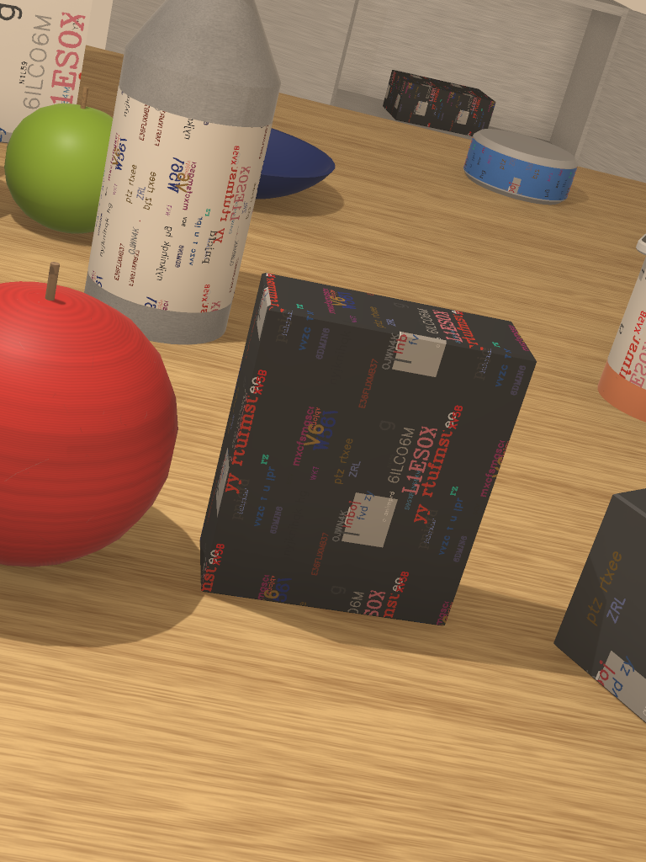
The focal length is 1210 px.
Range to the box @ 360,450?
33.8 cm

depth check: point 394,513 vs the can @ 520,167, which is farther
the can @ 520,167

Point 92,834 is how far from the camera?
26.3 cm

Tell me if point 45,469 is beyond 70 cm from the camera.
nope

